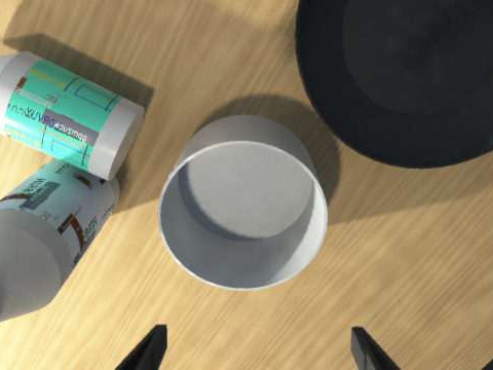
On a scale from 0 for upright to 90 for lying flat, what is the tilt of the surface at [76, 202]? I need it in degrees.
0 degrees

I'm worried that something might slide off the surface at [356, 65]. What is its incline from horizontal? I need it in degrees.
0 degrees

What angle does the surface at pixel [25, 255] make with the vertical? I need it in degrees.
30 degrees

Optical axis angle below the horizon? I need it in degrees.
66 degrees

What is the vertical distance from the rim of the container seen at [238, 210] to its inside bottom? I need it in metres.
0.07 m

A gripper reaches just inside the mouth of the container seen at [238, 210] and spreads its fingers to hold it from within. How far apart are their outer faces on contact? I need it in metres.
0.12 m

